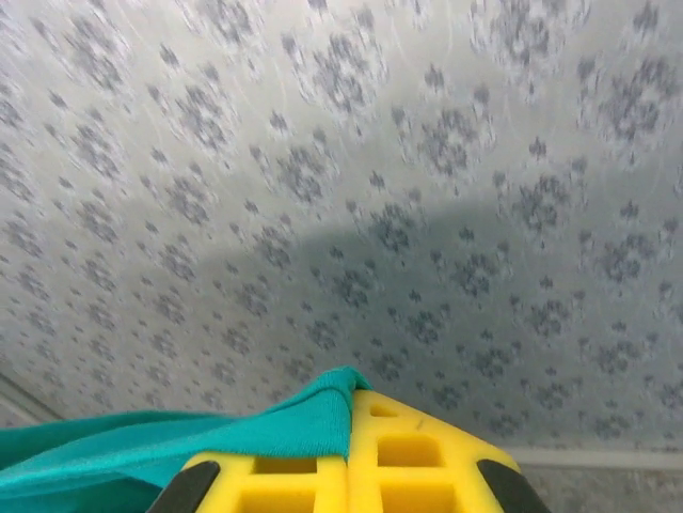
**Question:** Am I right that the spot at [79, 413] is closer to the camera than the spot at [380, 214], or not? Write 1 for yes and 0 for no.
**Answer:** 0

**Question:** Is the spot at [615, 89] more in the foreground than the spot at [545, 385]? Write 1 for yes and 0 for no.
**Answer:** 1

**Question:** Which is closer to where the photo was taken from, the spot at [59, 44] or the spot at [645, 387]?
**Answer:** spot at [59, 44]

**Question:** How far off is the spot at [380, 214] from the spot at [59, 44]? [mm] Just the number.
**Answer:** 271

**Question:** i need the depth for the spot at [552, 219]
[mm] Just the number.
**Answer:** 318

